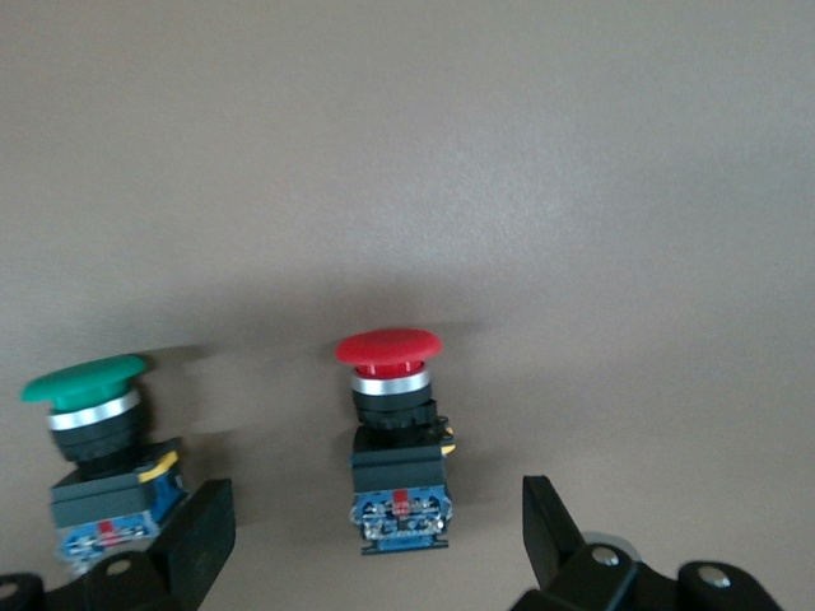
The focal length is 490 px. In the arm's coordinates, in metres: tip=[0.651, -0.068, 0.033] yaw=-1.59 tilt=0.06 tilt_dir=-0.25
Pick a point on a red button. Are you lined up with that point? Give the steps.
Red button: at (386, 353)
Going straight down, the gripper lands at: (379, 469)
Offset right in the image ≈ 0.003 m
Offset up in the image ≈ 0.042 m
Image right, in the arm's axes = (cos(yaw), sin(yaw)) = (cos(-1.59), sin(-1.59)) = (-0.019, -1.000)
Image up, in the arm's axes = (-sin(yaw), cos(yaw)) = (1.000, -0.019)
Move = offset right · image right + offset up · image up = 0.003 · (-0.019, -1.000) + 0.042 · (1.000, -0.019) = (0.042, -0.004) m
Goal = tip + move = (0.651, -0.068) + (0.042, -0.004) = (0.693, -0.072) m
Length of the move = √(0.042² + (-0.004)²) = 0.042 m
Lined up (within 0.02 m)? 0.042 ≥ 0.02, so no
